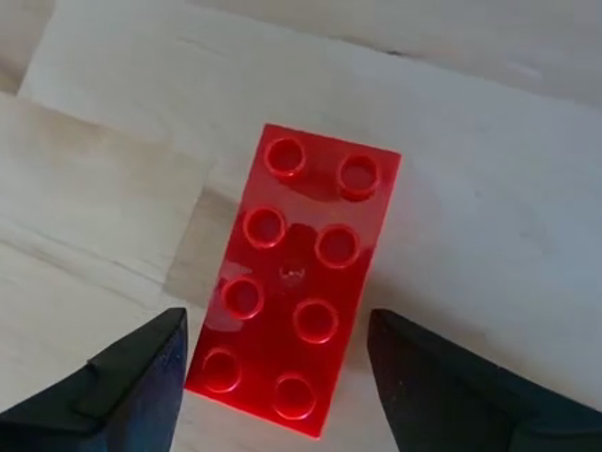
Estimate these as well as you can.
The longest side of the red block is approximately 6.0 centimetres.
The red block has a width of 3.0 centimetres.
The camera is separated from the red block by 9.3 centimetres.
